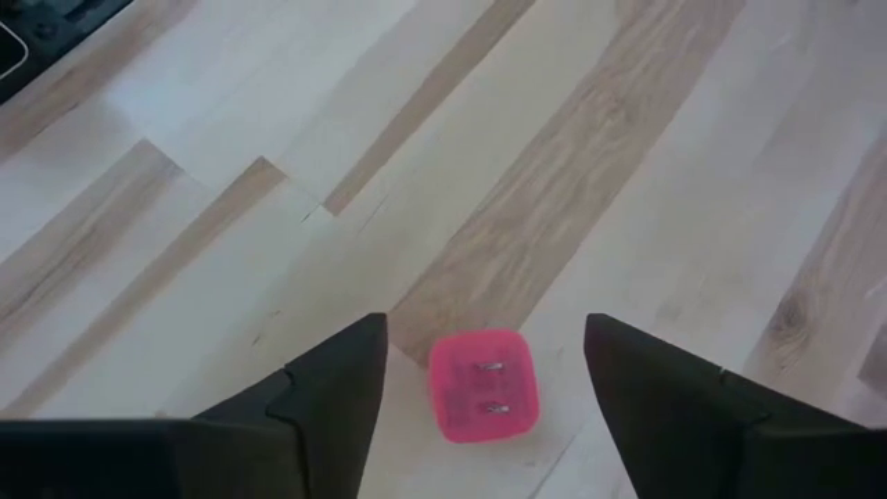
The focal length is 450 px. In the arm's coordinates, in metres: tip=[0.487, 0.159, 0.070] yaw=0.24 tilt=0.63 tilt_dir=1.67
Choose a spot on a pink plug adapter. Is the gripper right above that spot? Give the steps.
Pink plug adapter: pixel (481, 386)
Spot straight below the gripper: (464, 340)
Offset right in the picture ≈ 0.005 m
Offset up in the picture ≈ -0.015 m
Picture right, in the arm's axes = (cos(yaw), sin(yaw)) = (cos(0.24), sin(0.24)) = (0.971, 0.238)
Picture up, in the arm's axes = (-sin(yaw), cos(yaw)) = (-0.238, 0.971)
Move = offset right · picture right + offset up · picture up = 0.005 · (0.971, 0.238) + (-0.015) · (-0.238, 0.971) = (0.008, -0.013) m
Target = tip + move = (0.487, 0.159) + (0.008, -0.013) = (0.495, 0.146) m
Length of the move = √(0.008² + (-0.013)²) = 0.015 m
Lined up (within 0.02 m)? 0.015 < 0.02, so yes
